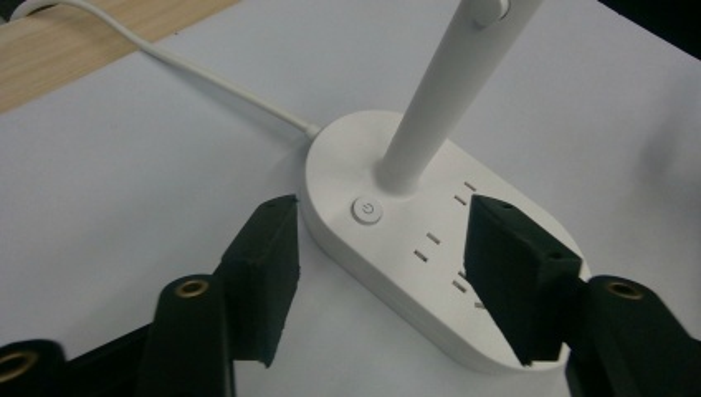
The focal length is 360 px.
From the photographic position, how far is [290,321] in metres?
0.185

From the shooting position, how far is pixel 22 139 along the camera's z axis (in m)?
0.202

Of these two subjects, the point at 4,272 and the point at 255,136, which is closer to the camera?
the point at 4,272

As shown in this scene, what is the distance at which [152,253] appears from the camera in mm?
188

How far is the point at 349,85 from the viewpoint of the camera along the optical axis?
0.271m

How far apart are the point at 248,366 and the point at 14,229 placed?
0.452ft

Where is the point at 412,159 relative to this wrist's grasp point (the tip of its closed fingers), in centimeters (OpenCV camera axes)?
(2.0, -2.6, 5.6)

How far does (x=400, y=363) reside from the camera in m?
0.187

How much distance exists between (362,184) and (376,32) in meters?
0.173

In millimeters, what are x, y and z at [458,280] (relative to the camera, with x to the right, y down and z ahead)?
(55, 41, 181)

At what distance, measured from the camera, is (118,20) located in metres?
0.283

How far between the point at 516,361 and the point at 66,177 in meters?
0.252

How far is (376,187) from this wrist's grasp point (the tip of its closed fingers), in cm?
8.4

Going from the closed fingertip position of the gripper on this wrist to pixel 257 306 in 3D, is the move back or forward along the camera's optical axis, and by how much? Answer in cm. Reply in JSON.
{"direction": "back", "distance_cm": 4.4}

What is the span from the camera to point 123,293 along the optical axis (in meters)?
0.176

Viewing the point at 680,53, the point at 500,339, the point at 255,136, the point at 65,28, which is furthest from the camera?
the point at 680,53

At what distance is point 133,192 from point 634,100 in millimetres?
418

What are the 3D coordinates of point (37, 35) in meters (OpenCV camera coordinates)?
(-0.230, -0.120, 0.262)

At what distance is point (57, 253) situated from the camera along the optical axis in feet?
0.586

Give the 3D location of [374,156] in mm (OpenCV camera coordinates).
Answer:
(14, -24, 206)

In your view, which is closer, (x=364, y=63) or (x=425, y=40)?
(x=364, y=63)

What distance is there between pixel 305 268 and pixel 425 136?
3.86 inches

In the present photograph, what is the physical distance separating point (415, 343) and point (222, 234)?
121 mm

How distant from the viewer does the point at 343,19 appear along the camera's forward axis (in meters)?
0.304

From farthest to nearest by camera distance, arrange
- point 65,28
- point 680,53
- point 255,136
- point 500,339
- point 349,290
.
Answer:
point 680,53 > point 65,28 > point 255,136 > point 349,290 > point 500,339

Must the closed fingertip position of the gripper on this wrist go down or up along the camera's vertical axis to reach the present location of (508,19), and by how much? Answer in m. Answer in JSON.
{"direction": "up", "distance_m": 0.060}
